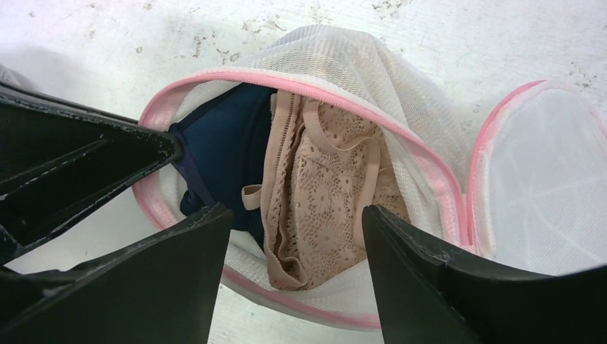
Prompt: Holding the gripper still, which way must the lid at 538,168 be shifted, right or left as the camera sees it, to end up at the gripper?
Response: left

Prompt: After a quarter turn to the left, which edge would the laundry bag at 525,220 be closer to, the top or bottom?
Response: top

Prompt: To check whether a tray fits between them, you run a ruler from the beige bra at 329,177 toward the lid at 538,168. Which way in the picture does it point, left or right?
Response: right

